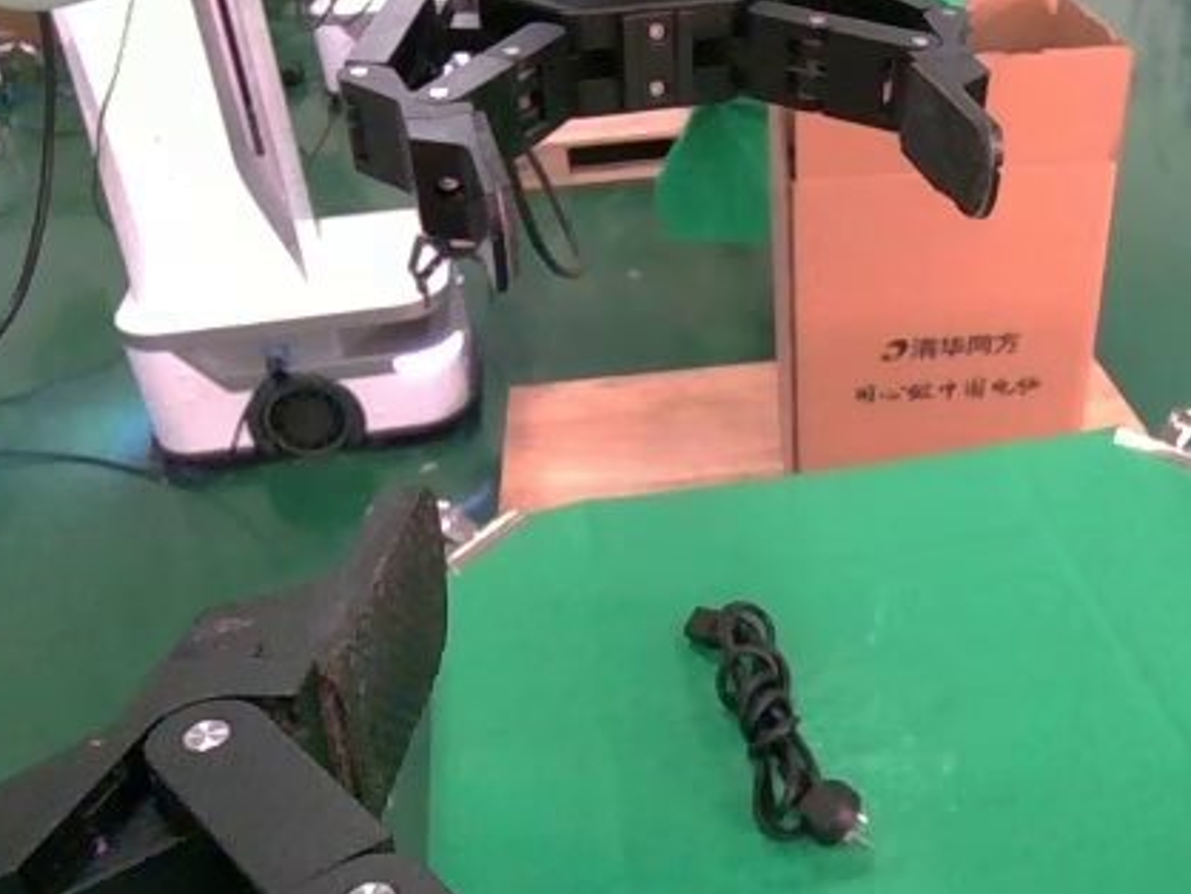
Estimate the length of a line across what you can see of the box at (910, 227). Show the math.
Actual span ≈ 40.0 cm
Edges: (776, 233), (1109, 219)
Span in the image = √((1109 − 776)² + (233 − 219)²) = 333 px
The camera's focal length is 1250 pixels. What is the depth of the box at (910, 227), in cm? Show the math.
Distance from the camera = focal length × actual span / span in the image = 1250 × 40.0 / 333 = 150.2 cm
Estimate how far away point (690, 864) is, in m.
0.659
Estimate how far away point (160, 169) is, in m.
2.001
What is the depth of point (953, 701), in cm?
75.1
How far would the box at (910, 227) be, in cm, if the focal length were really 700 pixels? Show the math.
Distance from the camera = focal length × actual span / span in the image = 700 × 40.0 / 333 = 84.1 cm
